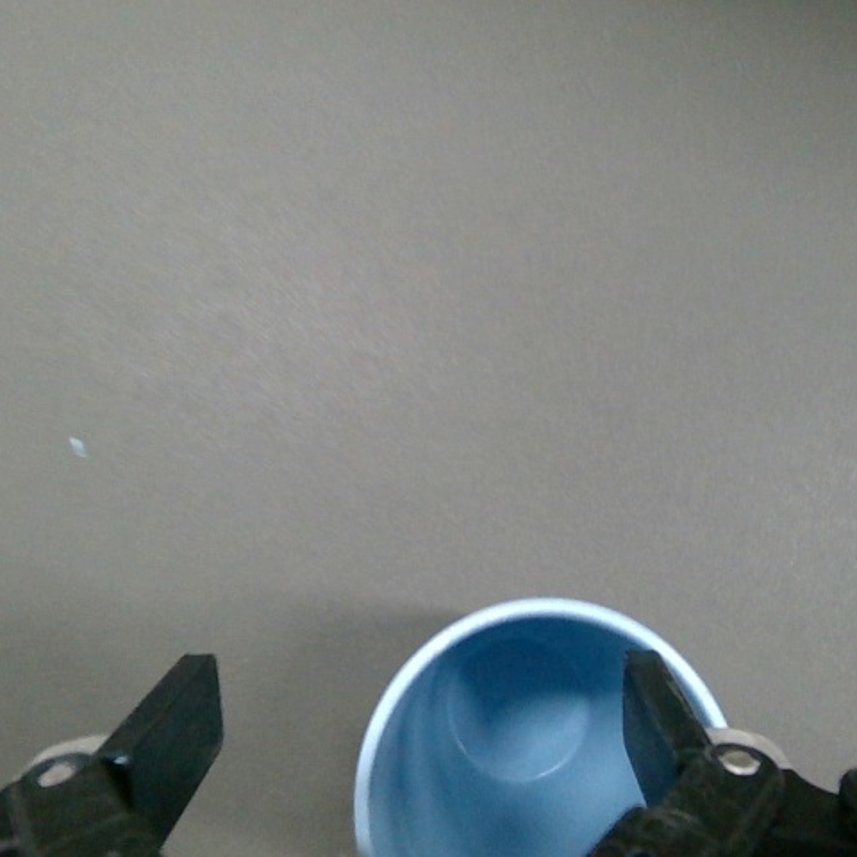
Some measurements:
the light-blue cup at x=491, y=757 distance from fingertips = 9.1 centimetres
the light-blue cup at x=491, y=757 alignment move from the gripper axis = right 1.8 centimetres, then down 5.5 centimetres
